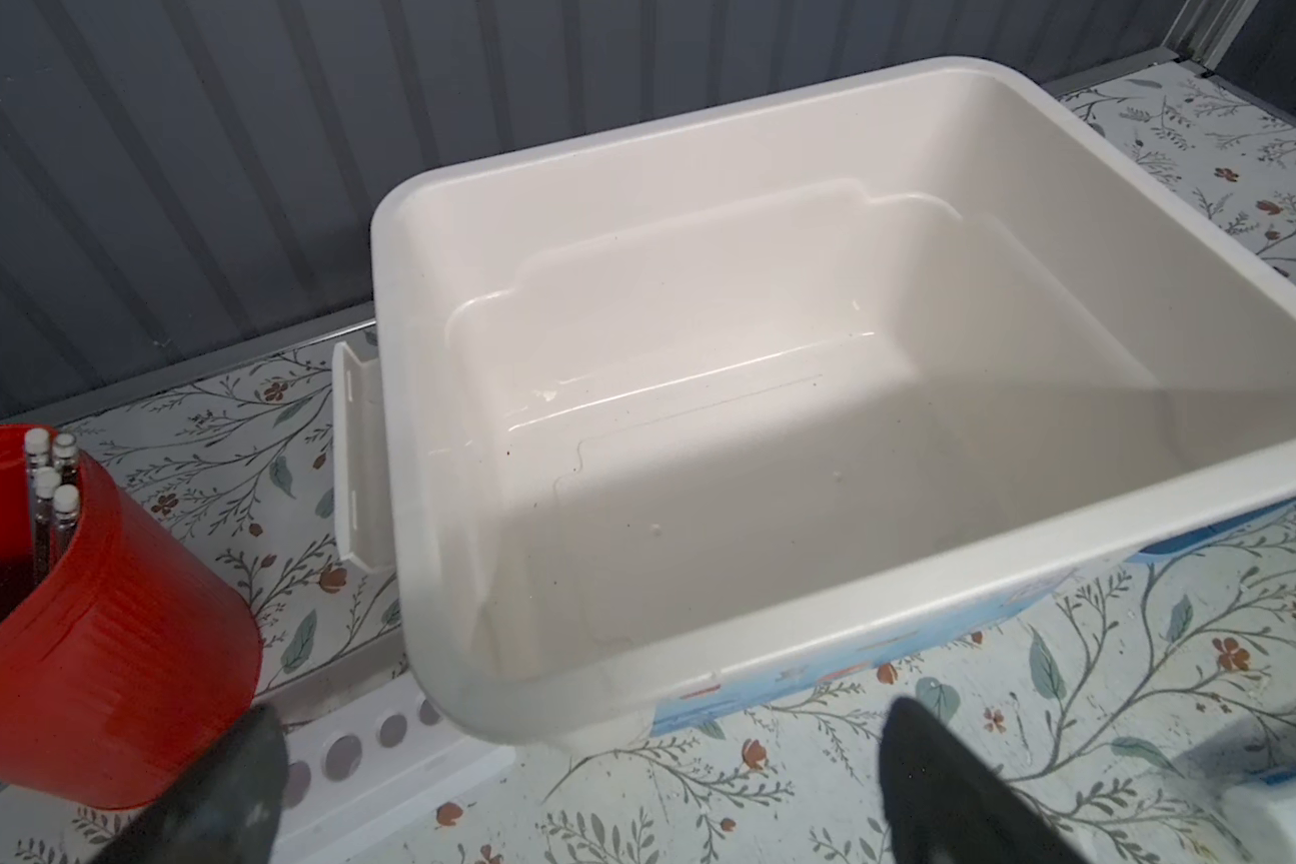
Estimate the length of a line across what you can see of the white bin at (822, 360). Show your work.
Physical size ≈ 34.9 cm
Edge pixels: (340, 507), (1255, 259)
Size in the image = √((1255 - 340)² + (507 - 259)²) = 948 px
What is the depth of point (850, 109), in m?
0.35
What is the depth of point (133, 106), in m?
0.39
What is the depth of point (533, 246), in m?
0.35
